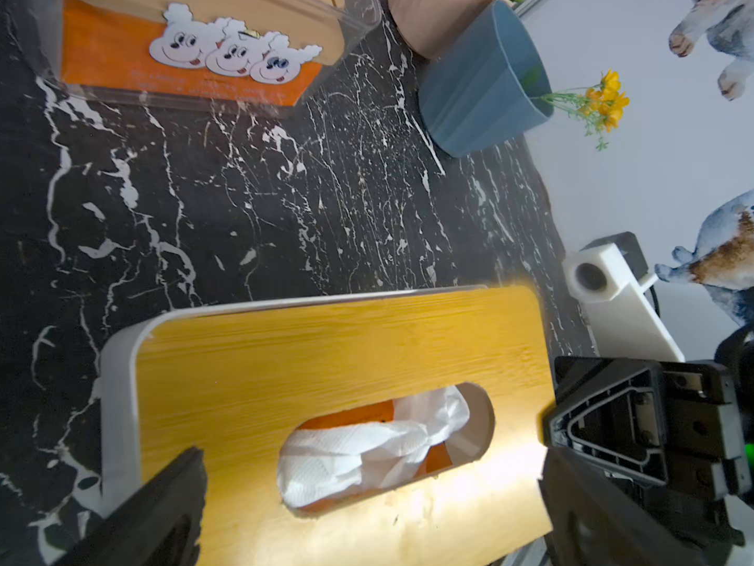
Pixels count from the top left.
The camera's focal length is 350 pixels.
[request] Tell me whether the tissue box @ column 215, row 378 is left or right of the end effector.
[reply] Left.
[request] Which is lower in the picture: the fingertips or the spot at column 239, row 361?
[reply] The fingertips.
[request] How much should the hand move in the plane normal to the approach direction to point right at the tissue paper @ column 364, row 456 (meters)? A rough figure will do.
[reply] Left by 0.01m, then down by 0.05m.
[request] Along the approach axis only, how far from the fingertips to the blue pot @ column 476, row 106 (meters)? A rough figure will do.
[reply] 0.36m.
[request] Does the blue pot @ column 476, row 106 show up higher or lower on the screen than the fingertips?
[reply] Higher.
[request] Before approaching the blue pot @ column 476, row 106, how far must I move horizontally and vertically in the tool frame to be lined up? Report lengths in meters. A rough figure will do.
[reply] Right by 0.11m, then up by 0.06m.
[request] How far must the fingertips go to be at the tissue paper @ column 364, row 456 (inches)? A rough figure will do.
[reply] 3in.
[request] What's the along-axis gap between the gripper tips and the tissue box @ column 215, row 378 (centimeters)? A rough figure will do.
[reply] 3cm.
